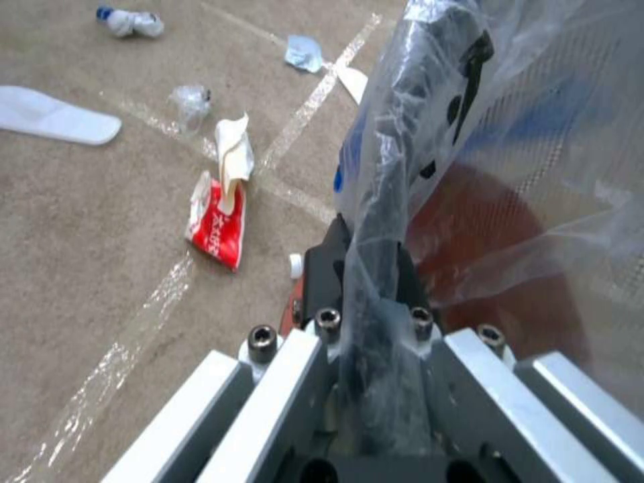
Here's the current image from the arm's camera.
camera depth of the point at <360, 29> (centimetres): 135.1
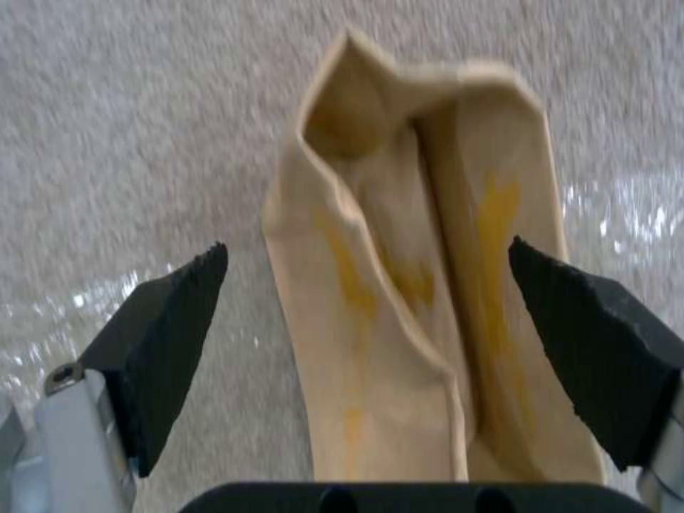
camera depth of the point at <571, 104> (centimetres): 19.2
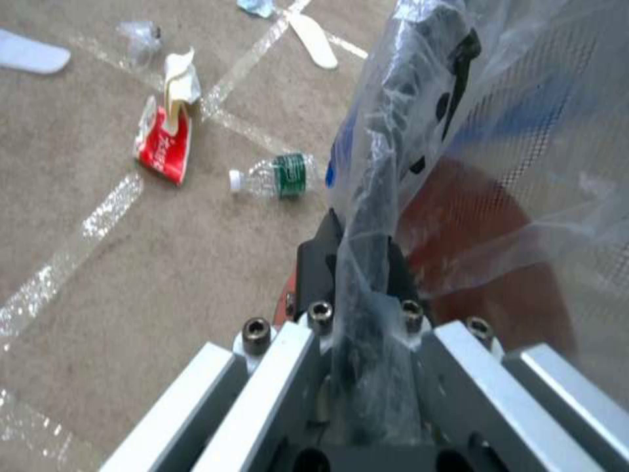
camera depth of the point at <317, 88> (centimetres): 92.3
